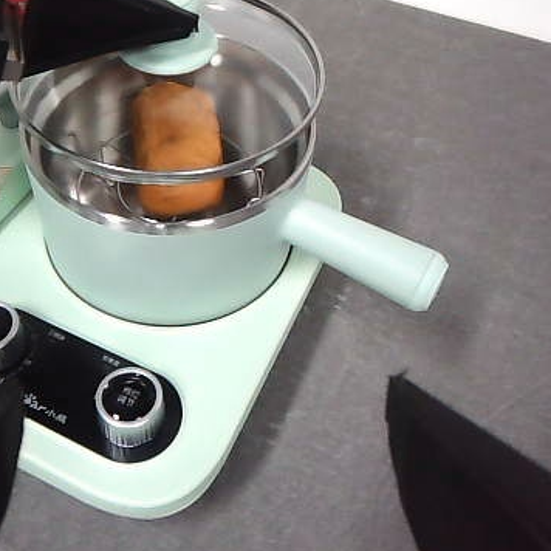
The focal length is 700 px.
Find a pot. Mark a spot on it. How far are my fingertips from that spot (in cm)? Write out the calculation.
Where the fingertips would meet: at (209, 402), depth ≈ 12.3 cm
Pot: at (149, 268), depth ≈ 34.8 cm
Forward = object depth − fingertip depth = 34.8 − 12.3 = 22.5 cm
Right of the fingertips ≈ -2.8 cm
Down from the fingertips ≈ -1.3 cm
Total distance = √(forward² + right² + down²) = √(22.5² + (-2.8)² + (-1.3)²) = 22.7 cm
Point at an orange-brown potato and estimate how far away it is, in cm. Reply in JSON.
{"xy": [177, 124], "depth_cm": 36.7}
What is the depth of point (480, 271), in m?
0.491
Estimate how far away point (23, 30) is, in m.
0.298
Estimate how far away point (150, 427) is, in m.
0.339
